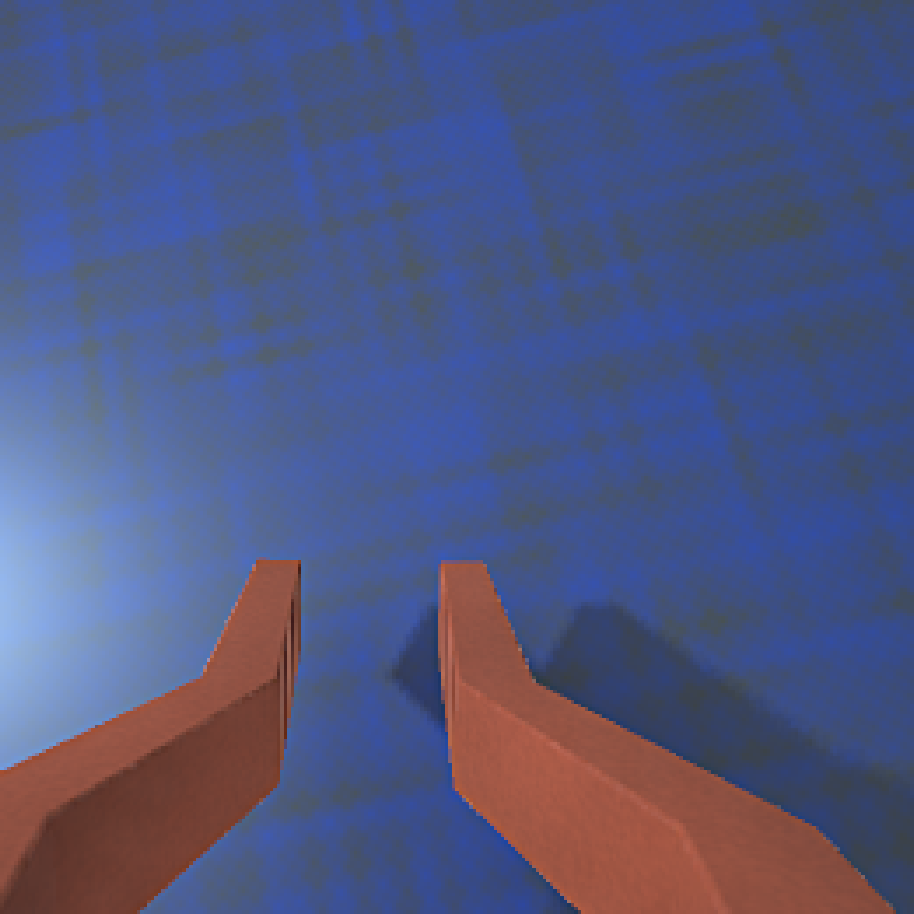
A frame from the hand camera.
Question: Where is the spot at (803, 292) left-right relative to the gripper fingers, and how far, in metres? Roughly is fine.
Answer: 0.07 m to the right

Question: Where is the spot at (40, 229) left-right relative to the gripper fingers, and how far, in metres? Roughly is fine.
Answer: 0.06 m to the left

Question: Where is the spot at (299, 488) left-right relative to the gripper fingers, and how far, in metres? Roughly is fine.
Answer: 0.01 m to the left

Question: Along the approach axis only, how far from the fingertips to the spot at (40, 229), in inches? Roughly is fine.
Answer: 2 in

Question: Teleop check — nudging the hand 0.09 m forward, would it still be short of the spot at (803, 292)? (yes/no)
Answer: no

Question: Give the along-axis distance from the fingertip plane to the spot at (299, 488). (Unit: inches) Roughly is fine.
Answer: 1 in

